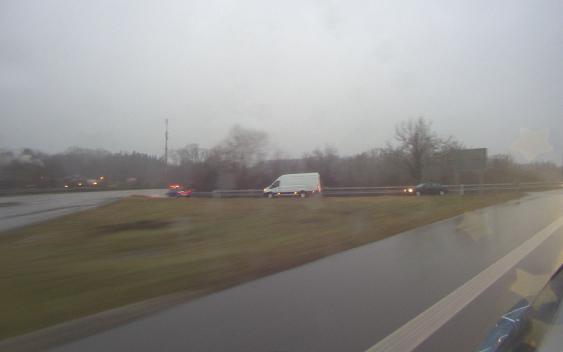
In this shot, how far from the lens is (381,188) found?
38055 mm

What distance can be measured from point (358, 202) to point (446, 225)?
948cm

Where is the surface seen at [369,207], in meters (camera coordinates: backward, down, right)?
(-13.55, 1.58, 4.28)

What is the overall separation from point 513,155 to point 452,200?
47.6 m

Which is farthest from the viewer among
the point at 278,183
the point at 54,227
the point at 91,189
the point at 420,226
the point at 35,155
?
the point at 91,189

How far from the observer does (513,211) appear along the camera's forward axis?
40.6ft

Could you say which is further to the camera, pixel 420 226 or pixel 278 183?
pixel 278 183

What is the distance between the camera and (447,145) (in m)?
39.7

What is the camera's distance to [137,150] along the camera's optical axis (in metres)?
36.9

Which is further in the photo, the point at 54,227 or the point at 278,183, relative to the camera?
the point at 278,183

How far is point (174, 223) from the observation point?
11304 mm

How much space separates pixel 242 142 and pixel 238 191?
7618 millimetres

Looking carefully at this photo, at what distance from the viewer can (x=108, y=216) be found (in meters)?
14.8

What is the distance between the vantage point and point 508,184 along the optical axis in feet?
123

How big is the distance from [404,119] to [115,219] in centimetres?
4235

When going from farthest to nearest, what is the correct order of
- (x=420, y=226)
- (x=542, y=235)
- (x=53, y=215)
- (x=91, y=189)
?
1. (x=91, y=189)
2. (x=53, y=215)
3. (x=420, y=226)
4. (x=542, y=235)

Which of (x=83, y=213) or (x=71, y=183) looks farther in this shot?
(x=71, y=183)

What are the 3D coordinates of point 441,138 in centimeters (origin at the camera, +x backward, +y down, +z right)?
(-3862, -439, 2169)

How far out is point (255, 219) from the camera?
10372mm

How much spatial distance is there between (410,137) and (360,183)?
12569 millimetres

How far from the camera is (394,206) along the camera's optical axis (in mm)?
14442

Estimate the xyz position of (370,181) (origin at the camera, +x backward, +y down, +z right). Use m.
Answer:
(-38.40, 1.07, 12.20)

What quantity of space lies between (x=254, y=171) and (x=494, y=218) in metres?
36.3
